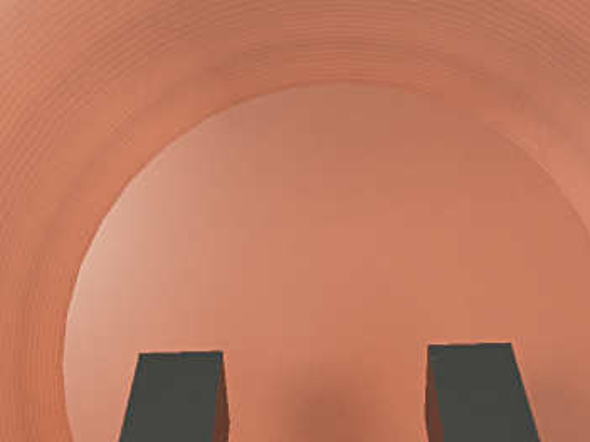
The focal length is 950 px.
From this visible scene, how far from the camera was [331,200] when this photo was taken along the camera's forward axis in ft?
0.63

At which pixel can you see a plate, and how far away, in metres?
(325, 226), 0.191 metres

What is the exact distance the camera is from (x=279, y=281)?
0.19 metres

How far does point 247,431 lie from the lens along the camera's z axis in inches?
7.36

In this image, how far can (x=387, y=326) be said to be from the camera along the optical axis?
0.19 metres

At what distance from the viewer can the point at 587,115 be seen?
0.618 feet

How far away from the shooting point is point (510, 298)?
190 millimetres

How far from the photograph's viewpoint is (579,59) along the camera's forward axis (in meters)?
0.19
